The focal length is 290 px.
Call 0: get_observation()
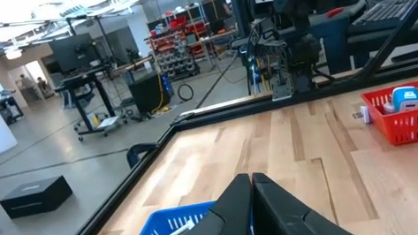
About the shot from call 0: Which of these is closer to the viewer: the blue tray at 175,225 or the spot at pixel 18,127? The blue tray at 175,225.
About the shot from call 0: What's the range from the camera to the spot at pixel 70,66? Roughly 3.74 meters.
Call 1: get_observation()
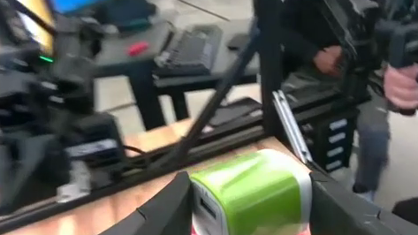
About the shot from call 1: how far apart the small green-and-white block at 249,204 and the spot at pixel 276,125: Roughly 0.54 meters.
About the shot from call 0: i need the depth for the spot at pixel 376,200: Roughly 0.32 meters.
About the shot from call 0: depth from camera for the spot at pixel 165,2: Roughly 5.07 meters.
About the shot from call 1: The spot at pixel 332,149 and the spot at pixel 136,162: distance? Roughly 0.47 meters.
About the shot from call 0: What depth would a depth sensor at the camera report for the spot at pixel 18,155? Roughly 4.72 meters.
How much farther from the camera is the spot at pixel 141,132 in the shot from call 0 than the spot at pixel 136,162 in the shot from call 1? 3.27 meters.
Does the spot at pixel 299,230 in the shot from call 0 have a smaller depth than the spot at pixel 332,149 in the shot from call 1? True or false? True.
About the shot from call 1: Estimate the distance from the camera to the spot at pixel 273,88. Roughly 0.57 meters.
